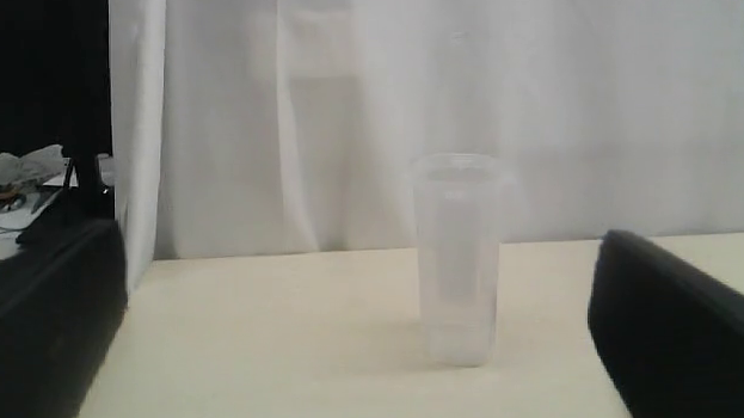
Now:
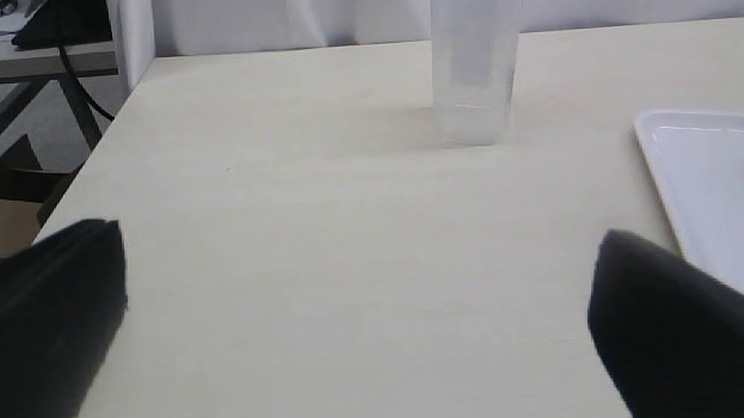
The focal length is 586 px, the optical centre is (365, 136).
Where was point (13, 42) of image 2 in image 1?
[17, 240]
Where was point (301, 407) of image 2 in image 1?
out of view
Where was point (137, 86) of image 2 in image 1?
[134, 293]
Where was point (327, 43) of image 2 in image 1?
[320, 248]
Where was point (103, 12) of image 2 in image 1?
[110, 214]
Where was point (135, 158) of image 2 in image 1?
[124, 374]
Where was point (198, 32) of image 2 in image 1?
[198, 237]
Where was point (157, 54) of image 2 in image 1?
[155, 257]
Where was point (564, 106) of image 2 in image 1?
[547, 325]
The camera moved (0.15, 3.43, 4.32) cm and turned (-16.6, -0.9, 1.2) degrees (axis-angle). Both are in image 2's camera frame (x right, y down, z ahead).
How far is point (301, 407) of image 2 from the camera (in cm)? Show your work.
In image 1: out of view, so can't triangulate
Depth ~ 29.8 cm
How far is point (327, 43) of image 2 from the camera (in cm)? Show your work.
In image 1: (320, 248)
Lens distortion: small
With the camera's turn undone = (320, 248) rotated by (16.6, 0.9, -1.2) degrees = (330, 77)
Disparity in y = 77 - 43 = 34 px
Pixels from centre = 77 - 136 = -59 px
Depth = (focal length * move down - pixels from centre * move ahead) / disparity = (586 * 3.43 - (-59) * 4.32) / 34 = (2009.98 - (-254.88)) / 34 = 2264.86 / 34 = 66.6 cm
